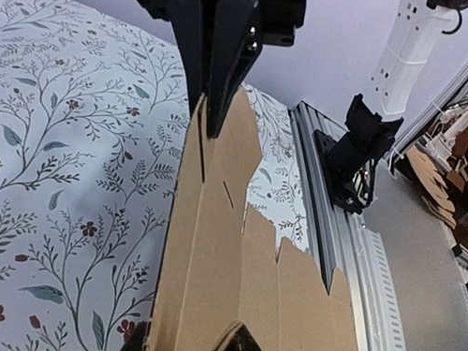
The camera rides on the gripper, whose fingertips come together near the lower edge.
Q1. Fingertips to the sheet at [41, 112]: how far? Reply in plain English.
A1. The sheet at [41, 112] lies roughly 0.295m from the fingertips.

